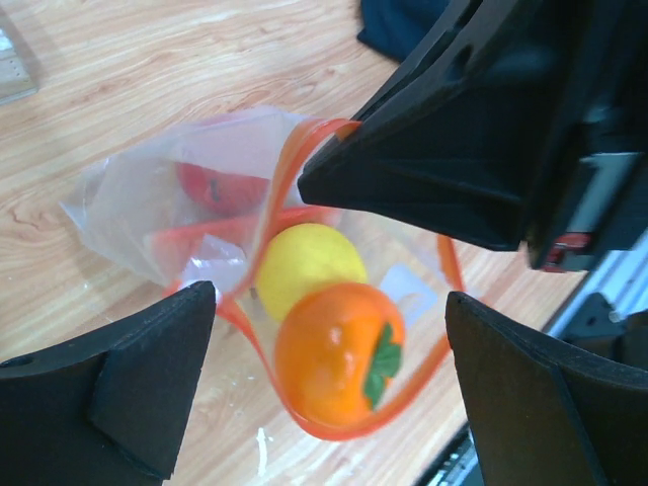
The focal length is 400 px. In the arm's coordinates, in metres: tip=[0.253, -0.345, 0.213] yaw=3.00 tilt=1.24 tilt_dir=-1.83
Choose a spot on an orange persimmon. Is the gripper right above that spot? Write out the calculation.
Orange persimmon: at (338, 348)
Going straight down, the gripper lands at: (253, 346)
Gap right in the image ~ 0.023 m
Gap up in the image ~ -0.014 m
Image right, in the arm's axes = (cos(yaw), sin(yaw)) = (cos(3.00), sin(3.00)) = (-0.990, 0.141)
Image up, in the arm's axes = (-sin(yaw), cos(yaw)) = (-0.141, -0.990)
Move = gap right * image right + gap up * image up = 0.023 * (-0.990, 0.141) + (-0.014) * (-0.141, -0.990) = (-0.021, 0.017) m
Target = tip + move = (0.253, -0.345) + (-0.021, 0.017) = (0.232, -0.328) m
Distance to move = sqrt((-0.021)**2 + 0.017**2) = 0.027 m
Lined up (within 0.02 m)? 0.027 >= 0.02, so no
